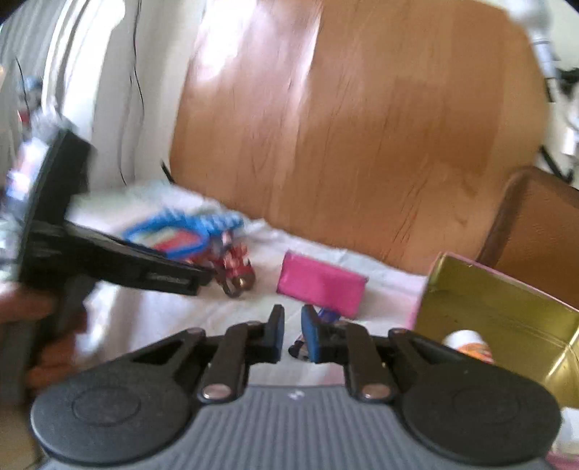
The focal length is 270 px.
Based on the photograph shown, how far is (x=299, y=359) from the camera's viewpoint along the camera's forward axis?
21.6cm

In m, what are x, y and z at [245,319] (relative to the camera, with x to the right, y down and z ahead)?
(-0.049, 0.069, 0.252)

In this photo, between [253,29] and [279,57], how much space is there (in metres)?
0.108

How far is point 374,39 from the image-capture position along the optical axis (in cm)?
33.2

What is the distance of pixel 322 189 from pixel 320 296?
230 mm

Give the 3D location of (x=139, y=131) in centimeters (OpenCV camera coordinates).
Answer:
(-45.3, -34.2, 63.2)

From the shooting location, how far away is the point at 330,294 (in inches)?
11.27

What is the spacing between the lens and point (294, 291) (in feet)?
0.985

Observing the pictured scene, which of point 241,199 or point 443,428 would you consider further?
point 241,199

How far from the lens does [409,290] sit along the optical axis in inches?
14.59

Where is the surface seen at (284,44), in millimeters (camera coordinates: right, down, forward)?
(-20, -381, 396)

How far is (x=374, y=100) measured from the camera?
1.210 ft

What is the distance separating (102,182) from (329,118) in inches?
27.25

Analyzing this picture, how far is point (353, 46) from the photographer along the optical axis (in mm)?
350

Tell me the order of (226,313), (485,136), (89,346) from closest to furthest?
(89,346) < (226,313) < (485,136)

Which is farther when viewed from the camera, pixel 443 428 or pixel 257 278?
pixel 257 278

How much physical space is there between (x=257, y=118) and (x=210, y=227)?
0.806 feet

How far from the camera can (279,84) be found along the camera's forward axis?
0.425m

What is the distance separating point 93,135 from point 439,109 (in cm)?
85.0

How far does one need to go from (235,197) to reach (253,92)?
8.62 inches

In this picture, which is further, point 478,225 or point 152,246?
point 478,225

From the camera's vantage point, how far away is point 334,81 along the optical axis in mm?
384

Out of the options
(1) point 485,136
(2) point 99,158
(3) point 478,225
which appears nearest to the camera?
(1) point 485,136
